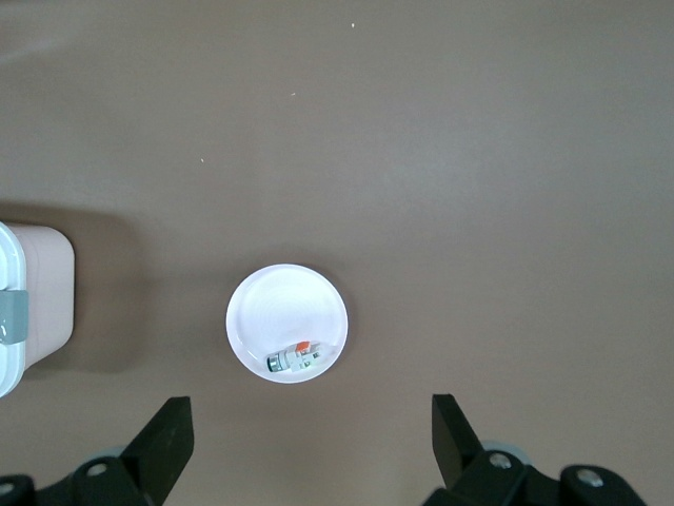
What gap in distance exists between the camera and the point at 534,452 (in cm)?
64.0

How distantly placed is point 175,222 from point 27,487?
0.565 meters

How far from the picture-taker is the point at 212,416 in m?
0.653

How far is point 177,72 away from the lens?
1.967 feet

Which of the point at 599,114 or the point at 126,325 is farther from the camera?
the point at 126,325

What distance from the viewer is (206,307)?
63.5 centimetres

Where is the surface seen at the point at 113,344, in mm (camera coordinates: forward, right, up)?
(646, -362, -143)

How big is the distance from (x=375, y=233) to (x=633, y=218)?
15.03 inches

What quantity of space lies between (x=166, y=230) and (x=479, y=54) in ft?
1.744

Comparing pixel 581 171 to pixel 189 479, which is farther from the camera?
pixel 189 479

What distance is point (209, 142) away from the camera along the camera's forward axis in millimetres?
609

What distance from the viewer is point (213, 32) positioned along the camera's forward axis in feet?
1.942

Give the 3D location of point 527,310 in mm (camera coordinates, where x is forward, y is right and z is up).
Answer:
(617, 285, -85)

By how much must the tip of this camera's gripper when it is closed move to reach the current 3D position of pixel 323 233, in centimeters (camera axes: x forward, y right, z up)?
(45.3, -1.3, 9.2)

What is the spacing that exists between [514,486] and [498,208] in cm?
55.8

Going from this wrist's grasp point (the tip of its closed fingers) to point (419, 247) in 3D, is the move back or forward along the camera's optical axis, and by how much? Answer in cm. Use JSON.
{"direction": "forward", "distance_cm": 45.0}

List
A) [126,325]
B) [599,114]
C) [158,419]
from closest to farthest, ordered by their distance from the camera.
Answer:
[158,419]
[599,114]
[126,325]

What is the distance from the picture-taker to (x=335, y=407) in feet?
2.113

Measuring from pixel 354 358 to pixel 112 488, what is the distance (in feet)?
1.826

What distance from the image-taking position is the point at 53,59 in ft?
1.985

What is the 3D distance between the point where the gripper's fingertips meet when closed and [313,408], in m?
0.517

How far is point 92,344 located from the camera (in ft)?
2.124

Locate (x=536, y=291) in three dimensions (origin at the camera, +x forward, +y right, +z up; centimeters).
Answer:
(61.4, 29.8, -5.6)

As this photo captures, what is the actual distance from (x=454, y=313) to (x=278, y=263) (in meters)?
0.279

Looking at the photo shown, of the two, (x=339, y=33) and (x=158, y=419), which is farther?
(x=339, y=33)

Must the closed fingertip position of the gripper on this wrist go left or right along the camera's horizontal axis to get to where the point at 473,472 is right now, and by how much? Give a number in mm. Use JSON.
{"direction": "right", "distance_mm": 45}

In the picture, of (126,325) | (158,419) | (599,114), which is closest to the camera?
(158,419)
